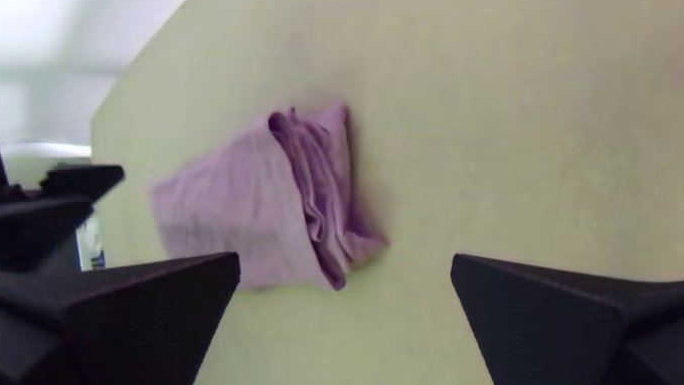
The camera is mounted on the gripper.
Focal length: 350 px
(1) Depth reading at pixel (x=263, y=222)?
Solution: Approximately 336 mm.
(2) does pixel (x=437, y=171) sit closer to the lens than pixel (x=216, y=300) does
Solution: no
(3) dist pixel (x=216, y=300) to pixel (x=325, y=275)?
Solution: Approximately 211 mm.
